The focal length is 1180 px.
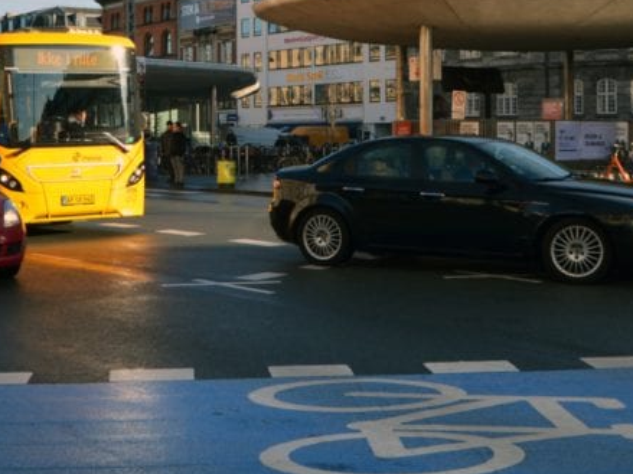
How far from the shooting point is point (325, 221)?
43.0 ft

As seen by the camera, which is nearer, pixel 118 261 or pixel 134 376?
pixel 134 376

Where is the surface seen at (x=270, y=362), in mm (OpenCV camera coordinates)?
(-299, 813, 7642)

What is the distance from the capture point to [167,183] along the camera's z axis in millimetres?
37490

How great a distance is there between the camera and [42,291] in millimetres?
11379

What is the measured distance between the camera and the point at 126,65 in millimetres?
17643

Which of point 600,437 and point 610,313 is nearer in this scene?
point 600,437

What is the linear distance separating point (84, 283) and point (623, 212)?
5.42 m

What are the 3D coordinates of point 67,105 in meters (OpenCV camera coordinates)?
(-3.60, -1.90, 16.95)

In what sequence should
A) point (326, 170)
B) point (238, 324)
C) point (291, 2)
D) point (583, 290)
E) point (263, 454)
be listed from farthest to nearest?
1. point (291, 2)
2. point (326, 170)
3. point (583, 290)
4. point (238, 324)
5. point (263, 454)

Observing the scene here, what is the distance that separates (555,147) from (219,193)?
9045 millimetres

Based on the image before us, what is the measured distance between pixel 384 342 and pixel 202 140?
163 feet

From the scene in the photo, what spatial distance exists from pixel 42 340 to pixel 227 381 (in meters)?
2.14

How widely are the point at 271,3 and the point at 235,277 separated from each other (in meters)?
19.6

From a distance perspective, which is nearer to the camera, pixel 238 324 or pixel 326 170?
pixel 238 324

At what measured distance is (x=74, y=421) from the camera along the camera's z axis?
238 inches

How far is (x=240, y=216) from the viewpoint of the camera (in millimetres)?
22106

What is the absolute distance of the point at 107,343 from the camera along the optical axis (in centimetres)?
848

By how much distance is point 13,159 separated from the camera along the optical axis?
16.5 meters

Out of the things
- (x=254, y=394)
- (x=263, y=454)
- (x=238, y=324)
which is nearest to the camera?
(x=263, y=454)

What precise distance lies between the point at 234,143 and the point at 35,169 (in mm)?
30855

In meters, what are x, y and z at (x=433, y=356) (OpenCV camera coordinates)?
(0.77, 0.79, 7.84)

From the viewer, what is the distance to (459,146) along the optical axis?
12.4 meters
